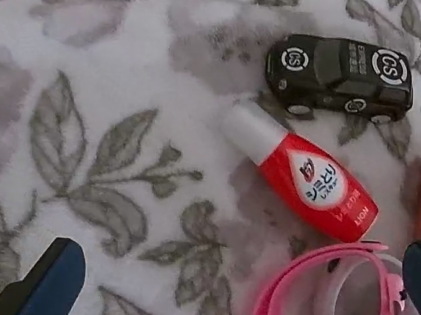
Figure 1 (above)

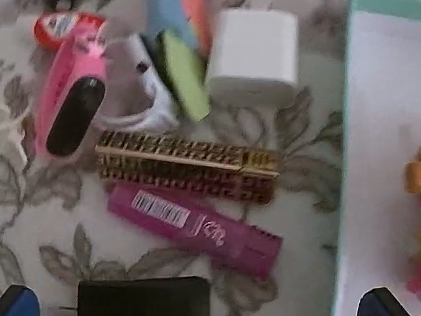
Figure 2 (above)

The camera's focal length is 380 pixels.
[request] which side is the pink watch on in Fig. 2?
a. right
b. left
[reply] b.
